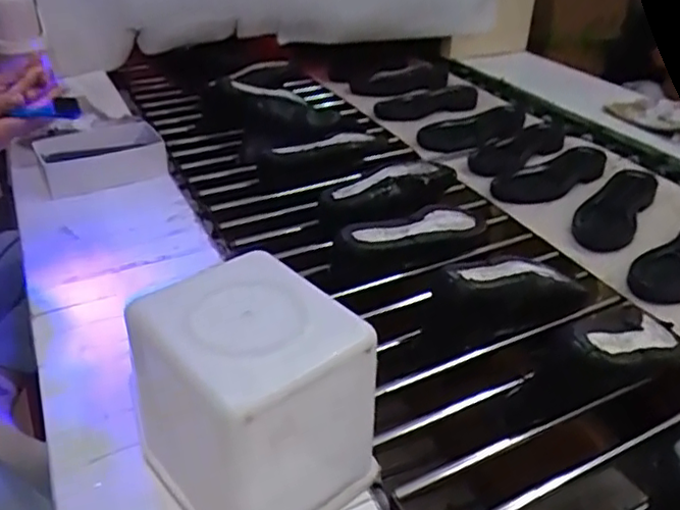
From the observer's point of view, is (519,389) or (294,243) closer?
(519,389)

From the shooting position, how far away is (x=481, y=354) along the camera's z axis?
0.721 m

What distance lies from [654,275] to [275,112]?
716mm

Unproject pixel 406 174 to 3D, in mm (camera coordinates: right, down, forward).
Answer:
(101, -122, 956)

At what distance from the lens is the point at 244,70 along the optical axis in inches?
55.05

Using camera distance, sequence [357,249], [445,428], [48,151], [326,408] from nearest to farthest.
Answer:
[326,408], [445,428], [357,249], [48,151]

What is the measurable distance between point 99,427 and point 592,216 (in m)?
0.750

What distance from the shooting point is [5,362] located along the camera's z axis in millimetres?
839

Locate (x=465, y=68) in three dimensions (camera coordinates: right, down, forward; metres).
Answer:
(0.311, -0.462, 1.562)

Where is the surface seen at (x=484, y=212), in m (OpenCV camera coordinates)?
(0.235, -0.069, 1.021)

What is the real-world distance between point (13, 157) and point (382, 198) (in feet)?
2.141

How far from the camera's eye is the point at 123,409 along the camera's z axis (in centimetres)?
59.0

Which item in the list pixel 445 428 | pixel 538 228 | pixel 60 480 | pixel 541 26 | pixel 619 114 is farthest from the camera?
pixel 541 26

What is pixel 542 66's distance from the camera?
5.426ft

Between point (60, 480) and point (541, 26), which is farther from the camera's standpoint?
point (541, 26)

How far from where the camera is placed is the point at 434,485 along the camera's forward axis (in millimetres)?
575

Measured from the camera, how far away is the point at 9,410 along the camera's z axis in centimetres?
81.6

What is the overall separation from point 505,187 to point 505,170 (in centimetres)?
4.4

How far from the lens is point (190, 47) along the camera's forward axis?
54.96 inches

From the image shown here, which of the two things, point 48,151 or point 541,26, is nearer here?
point 48,151

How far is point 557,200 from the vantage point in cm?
102.5

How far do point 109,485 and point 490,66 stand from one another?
1440 millimetres

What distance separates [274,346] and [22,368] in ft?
1.845
